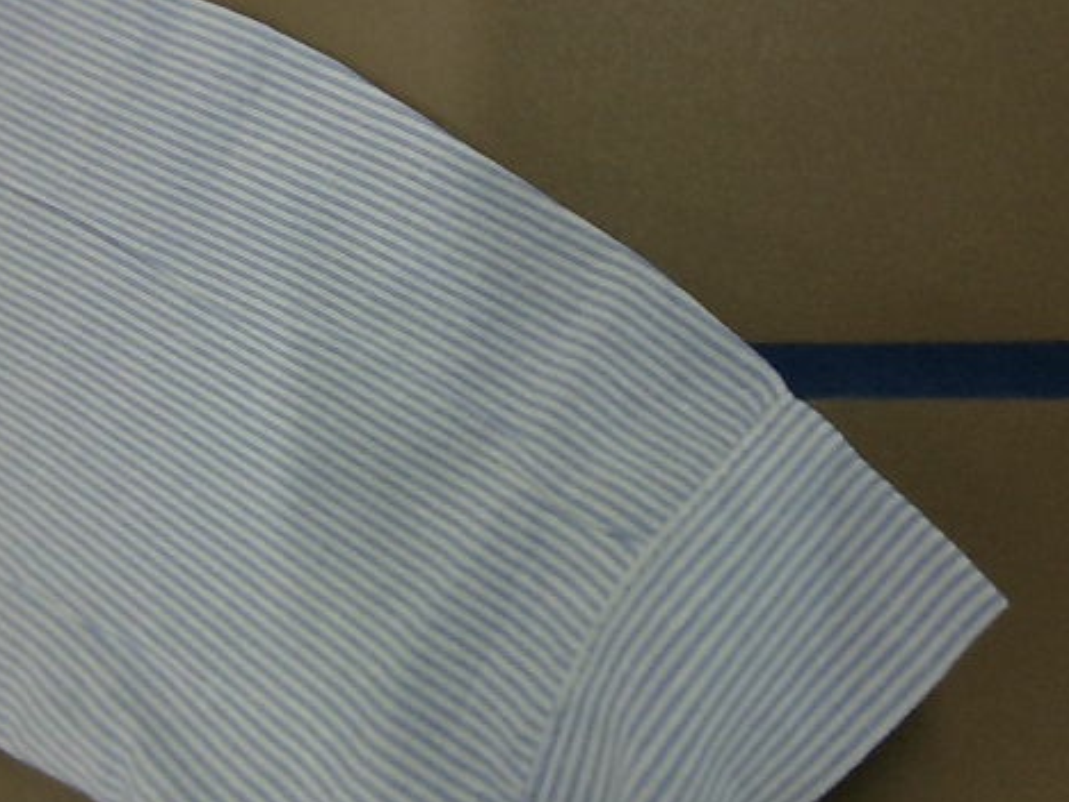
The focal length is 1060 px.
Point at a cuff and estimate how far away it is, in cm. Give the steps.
Location: (775, 675)
Edge pixels: (615, 597), (817, 799)
Size in pixels = sqrt((817 - 615)^2 + (799 - 597)^2) = 286 px
Physical size: about 4.4 cm
Depth = focal length * physical size / size in pixels = 1060 * 4.4 / 286 = 16.3 cm
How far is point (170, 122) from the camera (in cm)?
21.0
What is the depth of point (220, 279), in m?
0.207
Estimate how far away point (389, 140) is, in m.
0.202
